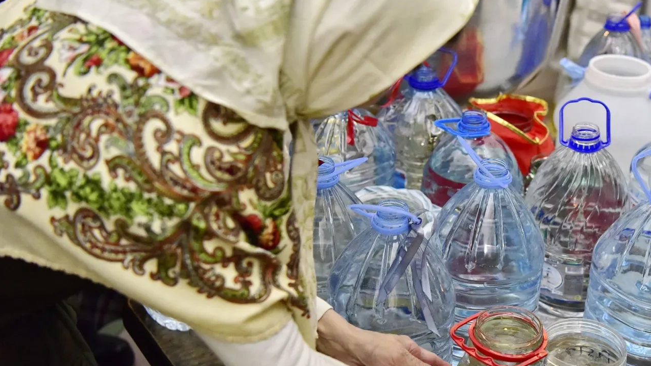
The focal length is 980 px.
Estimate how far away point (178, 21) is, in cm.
93.0
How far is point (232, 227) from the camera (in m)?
0.934
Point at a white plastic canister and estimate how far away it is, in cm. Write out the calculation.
Position in the image: (621, 103)
Endpoints: (594, 56), (643, 145)
Apparent size = sqrt((643 - 594)^2 + (145 - 56)^2) = 102 px
True size ≈ 16.9 cm
Depth = focal length * true size / apparent size = 980 * 16.9 / 102 = 162.4 cm
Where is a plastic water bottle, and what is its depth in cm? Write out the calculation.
Position in the image: (490, 243)
Endpoints: (461, 139), (461, 355)
Apparent size = 355 - 139 = 216 px
True size ≈ 29.7 cm
Depth = focal length * true size / apparent size = 980 * 29.7 / 216 = 134.8 cm
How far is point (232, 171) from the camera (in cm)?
92.5
